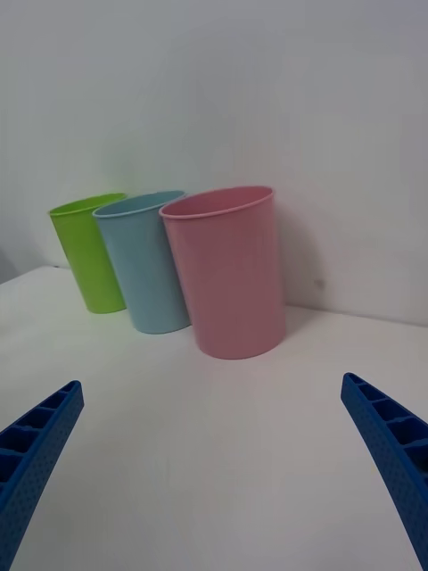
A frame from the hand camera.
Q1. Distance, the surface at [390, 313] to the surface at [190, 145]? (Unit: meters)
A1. That's roughly 0.434 m.

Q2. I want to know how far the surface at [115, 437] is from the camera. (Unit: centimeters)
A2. I'd estimate 42.1 cm.

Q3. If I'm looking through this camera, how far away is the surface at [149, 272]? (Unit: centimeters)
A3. It's 57.3 cm away.

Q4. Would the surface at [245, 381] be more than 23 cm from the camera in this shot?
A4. yes

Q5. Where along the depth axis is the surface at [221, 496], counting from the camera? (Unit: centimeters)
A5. Approximately 32.9 cm.

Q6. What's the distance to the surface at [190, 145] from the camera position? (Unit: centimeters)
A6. About 62.1 cm from the camera.

